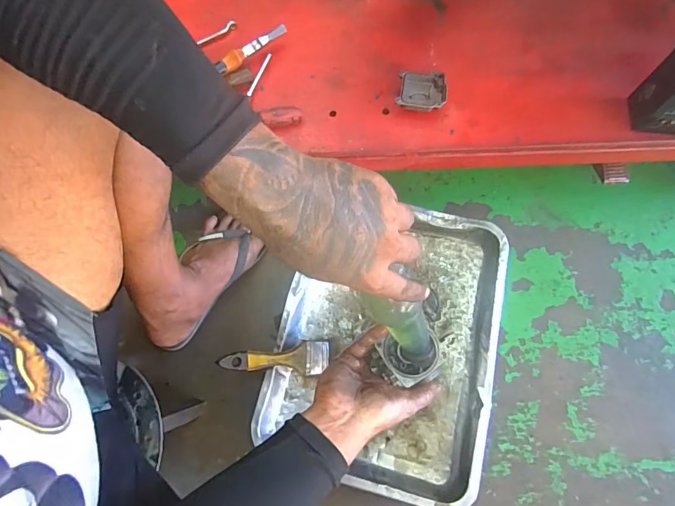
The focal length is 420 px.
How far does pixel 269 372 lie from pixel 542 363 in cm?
39.3

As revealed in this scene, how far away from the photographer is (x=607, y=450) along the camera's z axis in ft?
1.968

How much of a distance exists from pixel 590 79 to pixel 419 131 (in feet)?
0.841

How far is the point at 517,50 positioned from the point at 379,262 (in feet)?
1.621

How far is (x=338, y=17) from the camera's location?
0.637m

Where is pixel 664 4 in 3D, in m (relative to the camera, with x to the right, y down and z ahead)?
(0.497, -0.380, 0.641)

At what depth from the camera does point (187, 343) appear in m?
0.640

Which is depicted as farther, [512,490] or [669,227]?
[669,227]

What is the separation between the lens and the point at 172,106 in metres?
0.225

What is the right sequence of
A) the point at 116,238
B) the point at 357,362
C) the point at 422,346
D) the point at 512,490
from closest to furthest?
the point at 116,238 < the point at 422,346 < the point at 357,362 < the point at 512,490

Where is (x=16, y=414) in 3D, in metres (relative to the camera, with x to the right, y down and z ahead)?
(-0.198, 0.099, 0.259)

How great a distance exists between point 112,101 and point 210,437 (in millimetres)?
502

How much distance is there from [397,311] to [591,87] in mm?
476

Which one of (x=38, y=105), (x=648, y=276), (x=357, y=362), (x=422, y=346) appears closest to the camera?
(x=38, y=105)

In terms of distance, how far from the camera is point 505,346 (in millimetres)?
638

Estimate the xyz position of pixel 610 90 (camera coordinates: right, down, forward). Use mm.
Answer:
(380, -228, 591)

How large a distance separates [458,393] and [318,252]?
0.423 meters

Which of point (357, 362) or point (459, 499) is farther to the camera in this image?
point (459, 499)

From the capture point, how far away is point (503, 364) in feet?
2.073

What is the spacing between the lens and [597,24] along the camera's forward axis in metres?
0.621

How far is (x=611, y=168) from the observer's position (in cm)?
64.2

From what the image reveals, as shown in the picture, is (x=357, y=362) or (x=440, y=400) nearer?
(x=357, y=362)

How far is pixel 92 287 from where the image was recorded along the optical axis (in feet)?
1.215
